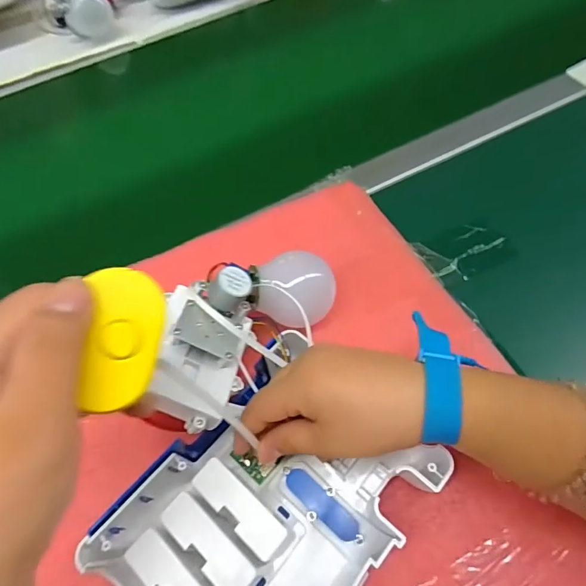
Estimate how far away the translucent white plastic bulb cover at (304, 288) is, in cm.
33.6
